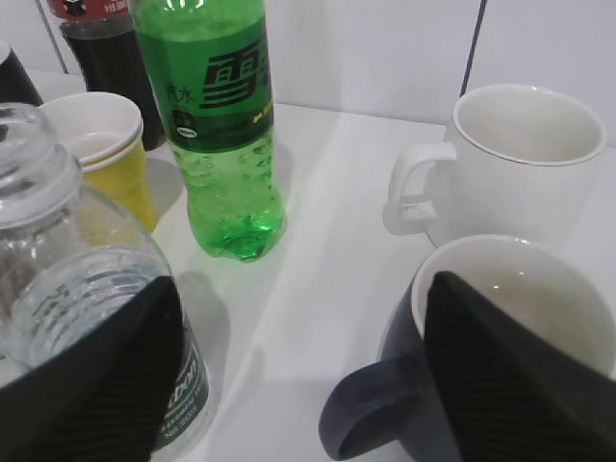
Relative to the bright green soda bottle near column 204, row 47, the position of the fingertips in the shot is lower.
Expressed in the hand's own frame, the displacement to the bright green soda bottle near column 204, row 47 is 1.6 inches to the left, 2.1 inches up and 4.3 inches forward.
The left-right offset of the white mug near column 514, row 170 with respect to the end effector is 4.2 inches to the right.
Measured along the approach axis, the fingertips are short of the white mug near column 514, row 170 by 4.8 inches.
